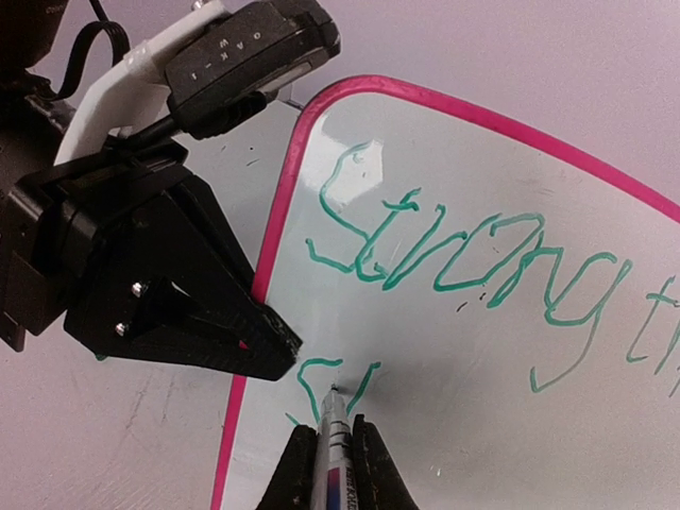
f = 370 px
How far left or right of the fingertips is the marker, in cm? Format: JSON Use signs: + is left.
Answer: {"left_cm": 0.2}
For alignment with the whiteboard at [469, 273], what lateral step should the arm take, in cm? Format: JSON Positive means left.
Answer: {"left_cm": -4.4}
Going 7 centimetres along the direction the fingers point: short of the whiteboard still? Format: JSON
Answer: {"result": false}
